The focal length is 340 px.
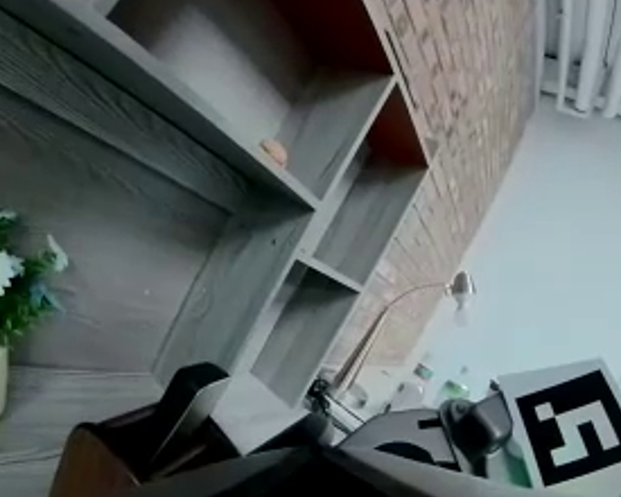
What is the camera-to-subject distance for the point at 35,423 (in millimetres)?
256

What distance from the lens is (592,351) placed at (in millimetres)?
1400

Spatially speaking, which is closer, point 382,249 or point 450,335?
point 382,249

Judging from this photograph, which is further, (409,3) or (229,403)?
(409,3)

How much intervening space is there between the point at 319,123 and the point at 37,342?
0.455 m

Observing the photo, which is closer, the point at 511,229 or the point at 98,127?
the point at 98,127

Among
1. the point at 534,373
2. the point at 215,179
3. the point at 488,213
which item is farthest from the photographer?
the point at 488,213

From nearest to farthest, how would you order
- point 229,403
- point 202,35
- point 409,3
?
point 202,35 → point 229,403 → point 409,3

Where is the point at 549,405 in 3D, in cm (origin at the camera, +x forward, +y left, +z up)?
(14.6, -12.6, -8.0)

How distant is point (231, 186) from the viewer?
17.89 inches

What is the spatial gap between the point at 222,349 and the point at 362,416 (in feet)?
1.455

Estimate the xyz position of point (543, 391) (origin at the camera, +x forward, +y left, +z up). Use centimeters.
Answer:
(15.3, -12.6, -7.5)

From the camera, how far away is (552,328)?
1.538 m

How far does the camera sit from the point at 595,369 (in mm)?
145

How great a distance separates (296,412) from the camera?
617 millimetres

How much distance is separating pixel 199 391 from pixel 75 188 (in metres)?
0.271

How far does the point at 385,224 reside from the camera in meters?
0.649

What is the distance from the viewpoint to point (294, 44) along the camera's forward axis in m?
0.455

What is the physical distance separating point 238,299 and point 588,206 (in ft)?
6.767

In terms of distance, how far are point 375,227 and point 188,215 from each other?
36.0cm

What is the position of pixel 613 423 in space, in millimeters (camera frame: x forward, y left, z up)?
(121, -150, -82)

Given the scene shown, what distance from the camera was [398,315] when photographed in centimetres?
137.8

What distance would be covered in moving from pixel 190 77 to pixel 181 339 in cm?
34.7
